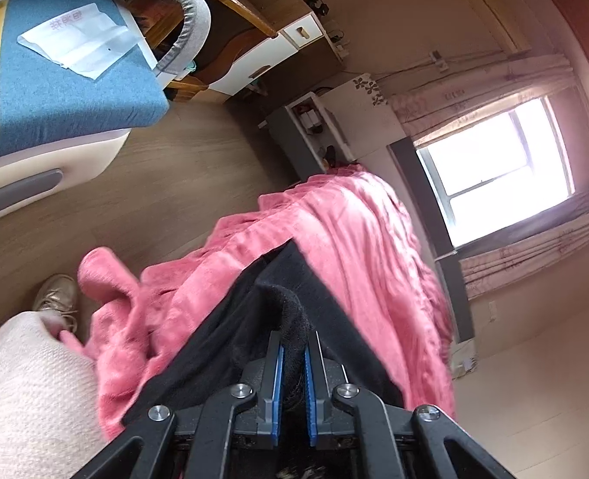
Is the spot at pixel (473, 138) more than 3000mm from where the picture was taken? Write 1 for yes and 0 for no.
0
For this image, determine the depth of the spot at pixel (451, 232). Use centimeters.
Approximately 188.0cm.
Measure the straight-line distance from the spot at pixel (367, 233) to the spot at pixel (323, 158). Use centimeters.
Roughly 122.6cm.
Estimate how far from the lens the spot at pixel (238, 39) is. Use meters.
Roughly 0.853m.
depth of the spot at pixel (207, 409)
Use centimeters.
Approximately 6.2cm.
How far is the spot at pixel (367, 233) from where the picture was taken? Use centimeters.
Looks like 53.2cm.
